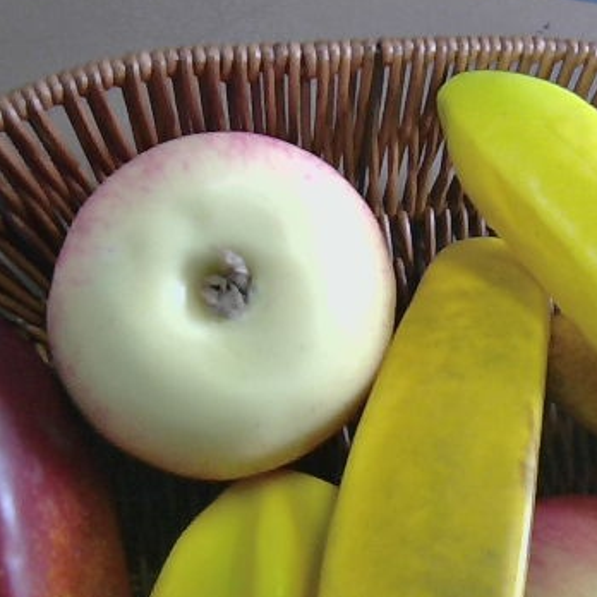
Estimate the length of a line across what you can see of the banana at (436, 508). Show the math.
Physical size ≈ 3.8 cm
Opposite edges: (339, 499), (530, 518)
Size in the image = √((530 − 339)² + (518 − 499)²) = 192 px
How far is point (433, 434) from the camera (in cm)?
15.6
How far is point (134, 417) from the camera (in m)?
0.162
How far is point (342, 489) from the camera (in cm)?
16.3
